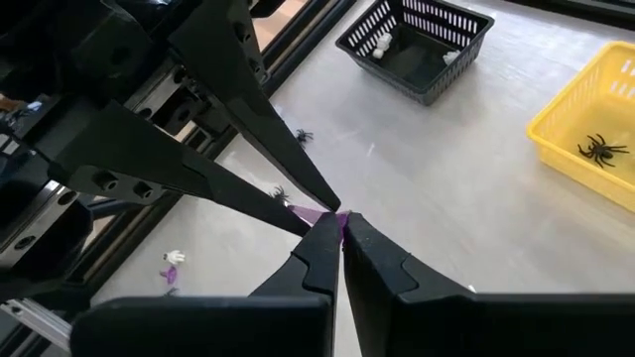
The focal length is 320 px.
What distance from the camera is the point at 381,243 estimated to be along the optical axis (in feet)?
0.27

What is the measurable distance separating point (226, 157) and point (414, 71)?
30.3cm

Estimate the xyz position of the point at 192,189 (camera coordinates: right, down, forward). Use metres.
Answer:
(-0.041, 0.004, 0.108)

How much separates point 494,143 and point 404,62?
0.530 feet

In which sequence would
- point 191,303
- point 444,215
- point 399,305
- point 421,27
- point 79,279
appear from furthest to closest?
point 79,279
point 421,27
point 444,215
point 399,305
point 191,303

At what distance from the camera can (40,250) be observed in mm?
130

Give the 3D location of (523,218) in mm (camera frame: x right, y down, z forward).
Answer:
(197, 39, 302)

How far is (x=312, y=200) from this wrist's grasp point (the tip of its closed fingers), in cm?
30.0

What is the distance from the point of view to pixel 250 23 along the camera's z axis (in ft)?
0.39

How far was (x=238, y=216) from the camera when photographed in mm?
453

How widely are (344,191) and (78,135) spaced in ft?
1.06

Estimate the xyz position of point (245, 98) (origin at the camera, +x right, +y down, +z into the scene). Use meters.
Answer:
(-0.024, -0.027, 0.110)

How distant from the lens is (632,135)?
0.948ft

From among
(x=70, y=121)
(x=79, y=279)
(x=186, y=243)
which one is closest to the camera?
(x=70, y=121)

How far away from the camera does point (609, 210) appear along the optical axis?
27.6 cm

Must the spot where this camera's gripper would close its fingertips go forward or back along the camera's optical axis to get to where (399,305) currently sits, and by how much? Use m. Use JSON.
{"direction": "back", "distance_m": 0.050}

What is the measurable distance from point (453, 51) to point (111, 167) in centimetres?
41.3

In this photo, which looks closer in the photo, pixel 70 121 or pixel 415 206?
pixel 70 121

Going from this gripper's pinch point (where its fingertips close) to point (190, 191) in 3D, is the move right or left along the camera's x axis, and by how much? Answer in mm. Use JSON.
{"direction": "left", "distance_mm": 52}

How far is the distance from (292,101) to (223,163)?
0.473ft

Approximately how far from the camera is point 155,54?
0.363 ft

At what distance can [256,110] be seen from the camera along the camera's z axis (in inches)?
4.38

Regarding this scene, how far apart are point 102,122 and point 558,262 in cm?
34.2

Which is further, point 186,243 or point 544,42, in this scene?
point 186,243

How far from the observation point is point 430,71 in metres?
0.40

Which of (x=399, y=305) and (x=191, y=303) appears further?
(x=399, y=305)

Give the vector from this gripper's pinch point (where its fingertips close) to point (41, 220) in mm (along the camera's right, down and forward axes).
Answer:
(-108, -3, 4)
